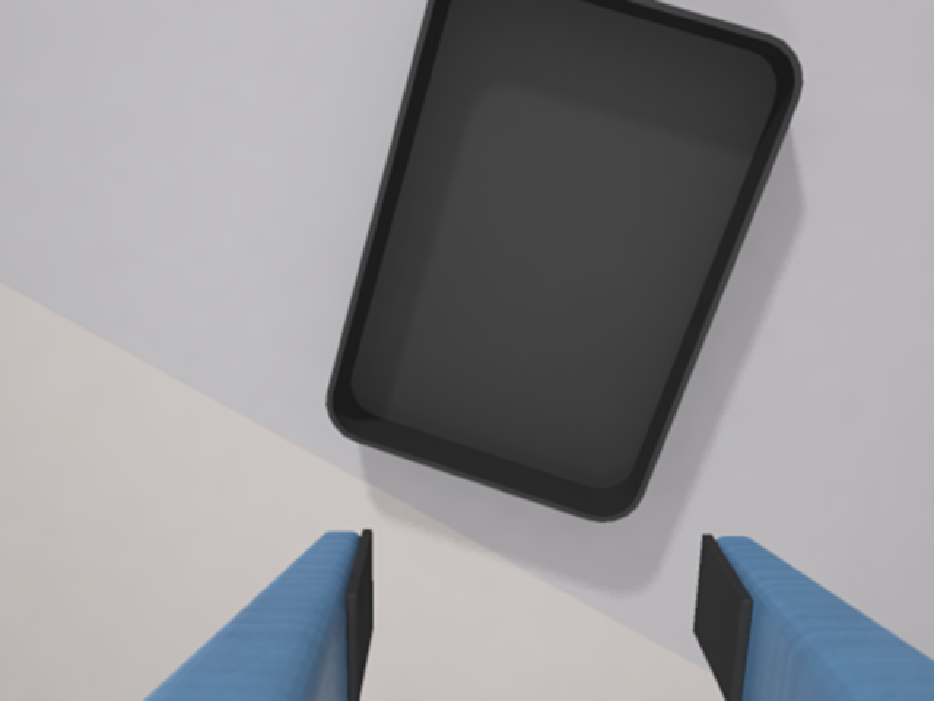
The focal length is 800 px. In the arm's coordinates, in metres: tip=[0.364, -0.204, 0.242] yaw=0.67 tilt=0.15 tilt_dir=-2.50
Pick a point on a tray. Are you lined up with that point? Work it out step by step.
Tray: at (556, 240)
Where the gripper would land: (572, 260)
Error right in the picture ≈ -0.009 m
Error up in the picture ≈ 0.010 m
Picture right, in the arm's axes = (cos(yaw), sin(yaw)) = (cos(0.67), sin(0.67)) = (0.784, 0.621)
Picture up, in the arm's axes = (-sin(yaw), cos(yaw)) = (-0.621, 0.784)
Move = error right * picture right + error up * picture up = -0.009 * (0.784, 0.621) + 0.010 * (-0.621, 0.784) = (-0.013, 0.002) m
New position = tip + move = (0.364, -0.204) + (-0.013, 0.002) = (0.351, -0.202) m
Distance to move = sqrt((-0.013)^2 + 0.002^2) = 0.013 m
Lined up (within 0.02 m)? 0.013 < 0.02, so yes
